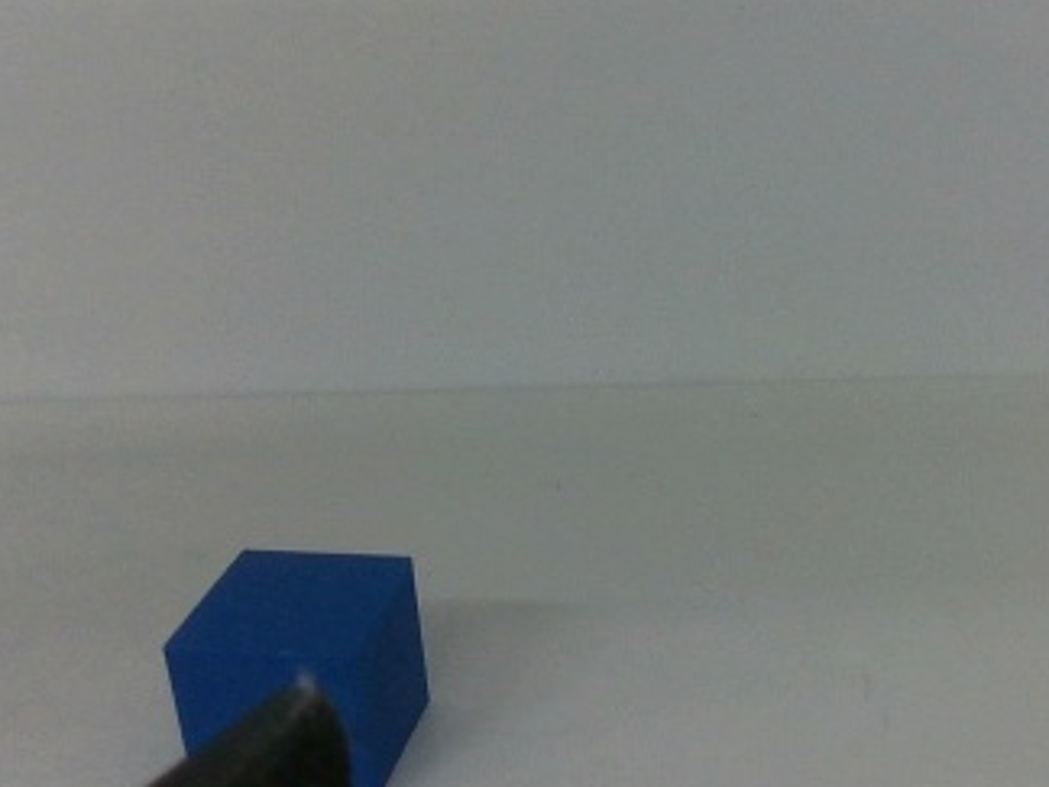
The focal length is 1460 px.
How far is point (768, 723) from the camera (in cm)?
43.3
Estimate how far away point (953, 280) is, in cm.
65.0
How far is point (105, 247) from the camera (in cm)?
63.2
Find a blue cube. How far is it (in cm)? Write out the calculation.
Location: (299, 616)
Opposite edges: (168, 673), (424, 684)
Apparent size = √((424 − 168)² + (684 − 673)²) = 256 px
Actual size ≈ 7.1 cm
Depth = focal length × actual size / apparent size = 1460 × 7.1 / 256 = 40.5 cm
